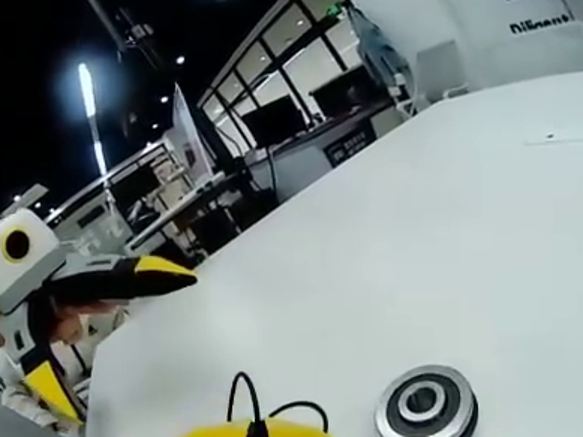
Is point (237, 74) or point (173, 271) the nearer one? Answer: Point (173, 271)
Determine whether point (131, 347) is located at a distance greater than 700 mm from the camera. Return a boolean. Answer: False
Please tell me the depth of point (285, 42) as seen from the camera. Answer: About 3735 mm
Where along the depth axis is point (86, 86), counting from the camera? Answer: About 2380 mm
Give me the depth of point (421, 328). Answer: About 166 mm
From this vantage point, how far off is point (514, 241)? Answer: About 185 mm
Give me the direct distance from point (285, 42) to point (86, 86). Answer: About 2488 mm
